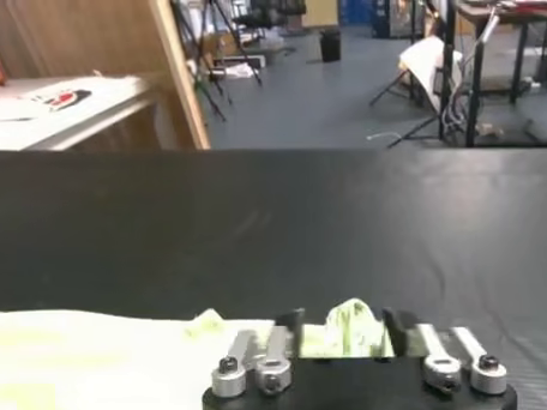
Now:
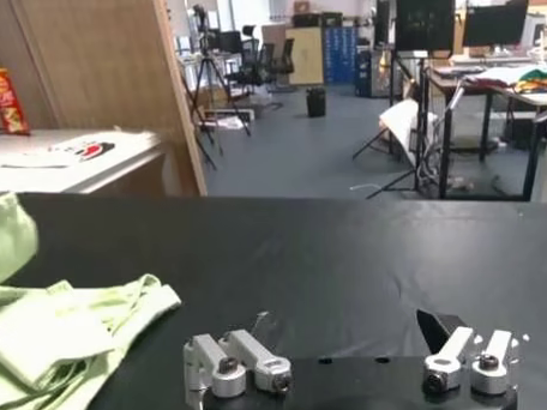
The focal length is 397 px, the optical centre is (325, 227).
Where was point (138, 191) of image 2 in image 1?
[129, 146]
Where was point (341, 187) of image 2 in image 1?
[358, 137]
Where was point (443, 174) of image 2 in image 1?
[471, 119]
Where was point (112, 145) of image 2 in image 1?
[88, 93]
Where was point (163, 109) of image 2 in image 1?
[152, 52]
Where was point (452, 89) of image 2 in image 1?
[485, 17]
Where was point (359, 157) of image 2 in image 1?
[377, 104]
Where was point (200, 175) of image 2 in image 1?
[197, 126]
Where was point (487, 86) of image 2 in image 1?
[529, 11]
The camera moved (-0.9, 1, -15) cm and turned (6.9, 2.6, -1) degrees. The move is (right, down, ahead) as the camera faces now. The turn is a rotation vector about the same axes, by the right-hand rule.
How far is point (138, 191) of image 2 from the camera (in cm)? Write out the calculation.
In image 1: (129, 146)
Lens distortion: small
Without the rotation = (129, 146) rotated by (-6.9, -2.6, 1) degrees = (111, 190)
Disparity in x = 111 - 138 = -27 px
Pixels from centre = 111 - 325 = -214 px
Depth = (focal length * move right - pixels from centre * move ahead) / disparity = (397 * (-0.9) - (-214) * (-15)) / (-27) = (-357.3 - 3210) / (-27) = -3567.3 / (-27) = 132.1 cm
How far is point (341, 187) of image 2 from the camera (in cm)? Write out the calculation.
In image 1: (358, 137)
Lens distortion: small
Without the rotation = (358, 137) rotated by (-6.9, -2.6, 1) degrees = (341, 187)
Disparity in x = 341 - 341 = 0 px, too small to triangulate
Estimated depth: about 292.0 cm
